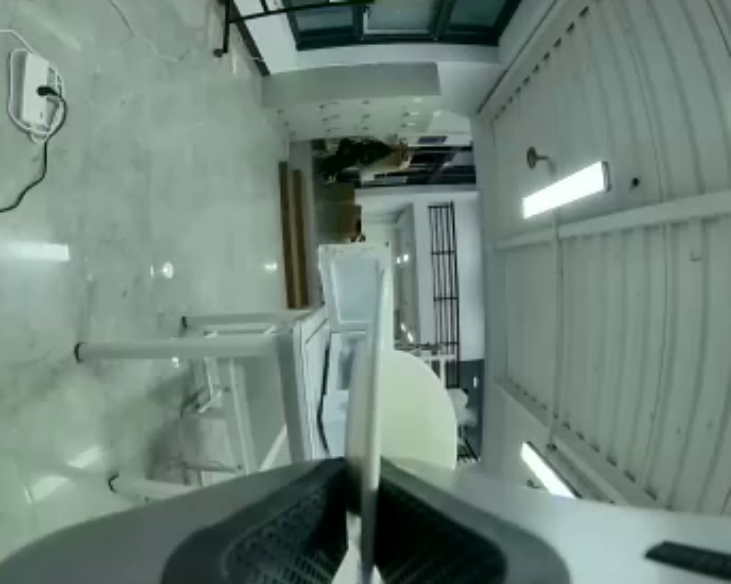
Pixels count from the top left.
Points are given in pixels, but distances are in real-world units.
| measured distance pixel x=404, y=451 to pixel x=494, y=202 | 3.9 m. |
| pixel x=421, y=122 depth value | 3.1 m. |
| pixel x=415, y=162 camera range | 4.2 m. |
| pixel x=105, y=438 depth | 0.8 m. |
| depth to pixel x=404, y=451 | 0.1 m. |
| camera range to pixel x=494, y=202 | 3.6 m. |
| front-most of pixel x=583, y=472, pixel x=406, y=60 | Pixel x=583, y=472. |
